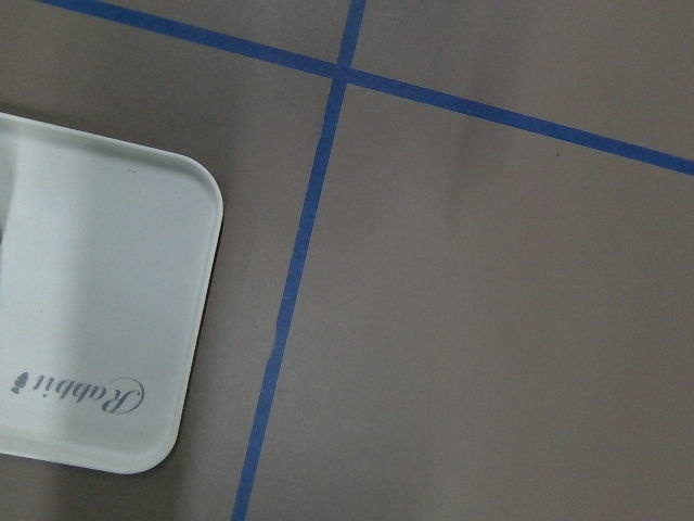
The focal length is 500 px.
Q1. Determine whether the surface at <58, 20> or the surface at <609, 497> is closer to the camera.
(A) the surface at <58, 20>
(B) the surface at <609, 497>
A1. A

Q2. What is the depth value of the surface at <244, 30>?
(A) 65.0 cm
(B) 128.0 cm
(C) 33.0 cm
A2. C

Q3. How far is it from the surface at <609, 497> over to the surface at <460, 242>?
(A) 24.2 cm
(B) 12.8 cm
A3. A

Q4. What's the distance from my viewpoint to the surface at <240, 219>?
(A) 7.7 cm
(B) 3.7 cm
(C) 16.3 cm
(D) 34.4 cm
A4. D

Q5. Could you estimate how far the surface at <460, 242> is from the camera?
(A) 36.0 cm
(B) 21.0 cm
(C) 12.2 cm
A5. A

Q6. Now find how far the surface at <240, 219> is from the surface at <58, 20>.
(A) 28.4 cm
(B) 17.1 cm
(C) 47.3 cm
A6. B

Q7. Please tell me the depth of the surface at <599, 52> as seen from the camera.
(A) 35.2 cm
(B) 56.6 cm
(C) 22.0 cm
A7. A

